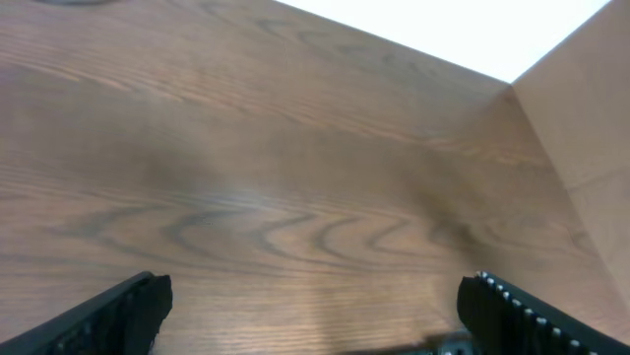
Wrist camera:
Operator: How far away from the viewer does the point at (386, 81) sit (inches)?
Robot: 30.2 in
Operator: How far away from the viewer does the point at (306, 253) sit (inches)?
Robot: 18.6 in
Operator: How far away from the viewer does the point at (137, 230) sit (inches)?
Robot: 15.4 in
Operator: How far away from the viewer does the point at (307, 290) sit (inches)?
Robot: 17.6 in
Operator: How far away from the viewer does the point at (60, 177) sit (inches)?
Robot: 15.0 in
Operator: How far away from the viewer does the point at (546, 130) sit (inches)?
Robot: 37.5 in
